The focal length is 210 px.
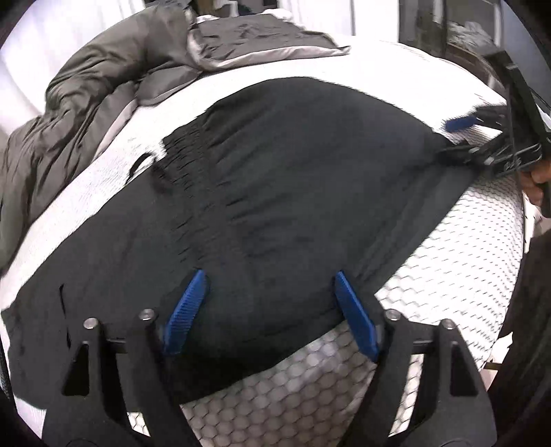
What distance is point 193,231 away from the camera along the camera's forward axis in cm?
16.5

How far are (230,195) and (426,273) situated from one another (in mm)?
171

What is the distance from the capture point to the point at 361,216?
6.15 inches

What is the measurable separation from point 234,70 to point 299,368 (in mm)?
709

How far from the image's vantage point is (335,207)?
162 millimetres

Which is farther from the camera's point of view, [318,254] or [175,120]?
[175,120]

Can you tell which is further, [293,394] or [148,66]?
[148,66]

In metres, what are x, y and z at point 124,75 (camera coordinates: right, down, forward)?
(-0.492, -0.488, 0.454)

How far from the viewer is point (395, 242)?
0.470 ft

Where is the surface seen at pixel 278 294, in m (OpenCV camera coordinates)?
(0.004, 0.045, 0.127)

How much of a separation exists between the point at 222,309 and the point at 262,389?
5.9cm

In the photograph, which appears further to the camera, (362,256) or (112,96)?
(112,96)

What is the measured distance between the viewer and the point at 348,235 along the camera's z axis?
150 mm

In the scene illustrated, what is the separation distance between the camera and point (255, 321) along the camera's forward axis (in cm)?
12.0

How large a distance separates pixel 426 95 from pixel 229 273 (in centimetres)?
51.3

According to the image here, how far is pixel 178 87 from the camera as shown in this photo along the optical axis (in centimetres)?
49.1

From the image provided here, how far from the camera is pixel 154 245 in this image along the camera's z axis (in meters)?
0.16

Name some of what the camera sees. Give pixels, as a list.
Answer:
- white mattress (396, 79)
- crumpled grey duvet (86, 103)
